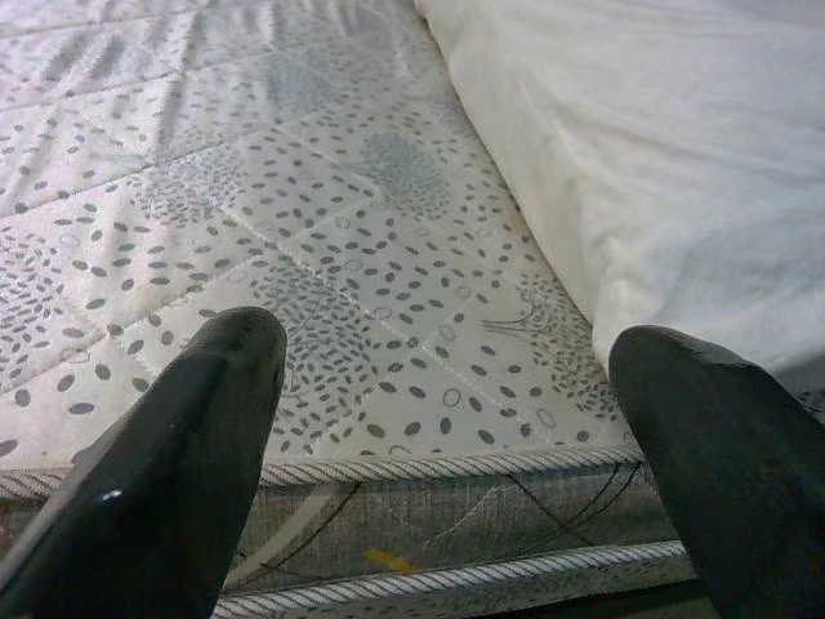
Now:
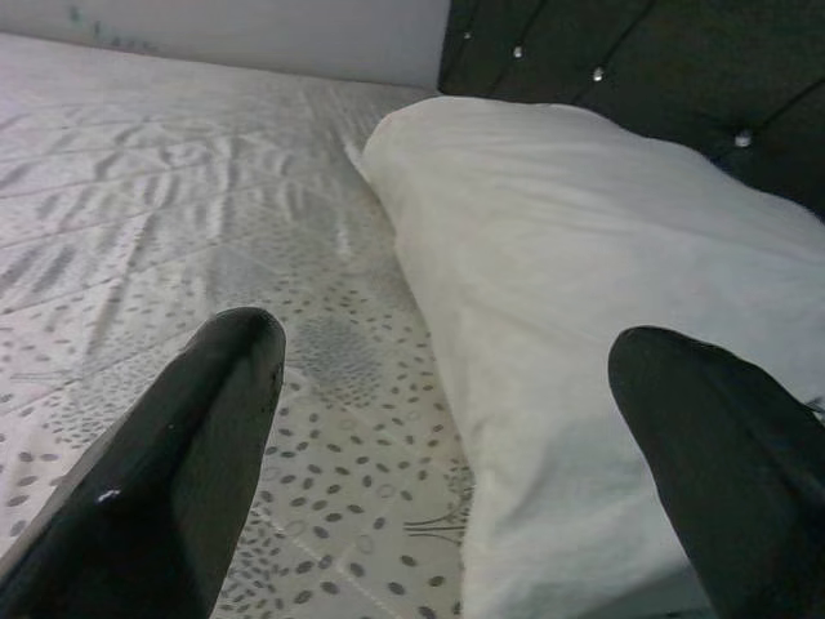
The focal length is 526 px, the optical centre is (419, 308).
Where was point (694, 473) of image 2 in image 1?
on the gripper
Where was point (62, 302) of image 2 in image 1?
[123, 91]
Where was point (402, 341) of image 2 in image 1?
[468, 165]
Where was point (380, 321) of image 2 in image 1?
[446, 145]
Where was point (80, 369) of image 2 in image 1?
[155, 155]
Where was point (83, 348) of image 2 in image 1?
[153, 137]
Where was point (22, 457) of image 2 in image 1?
[116, 226]
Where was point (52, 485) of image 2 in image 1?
[150, 253]
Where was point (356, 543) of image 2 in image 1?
[439, 331]
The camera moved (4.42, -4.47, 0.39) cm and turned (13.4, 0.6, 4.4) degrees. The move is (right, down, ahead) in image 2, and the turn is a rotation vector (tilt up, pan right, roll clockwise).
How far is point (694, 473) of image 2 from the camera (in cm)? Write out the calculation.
Same point in image 1: it moves with the camera, so can't triangulate
Estimated depth ~ 7.8 cm
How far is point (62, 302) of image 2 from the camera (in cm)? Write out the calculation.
Same point in image 1: (123, 91)
Lens distortion: small
Without the rotation = (123, 91) rotated by (-13.4, -0.6, -4.4) degrees = (123, 245)
Disparity in x = 123 - 62 = 61 px
Pixels from centre = 123 - 419 = -296 px
Depth = (focal length * move right - pixels from centre * move ahead) / disparity = (526 * 4.42 - (-296) * 0.39) / 61 = (2324.92 - (-115.44)) / 61 = 2440.36 / 61 = 40.0 cm
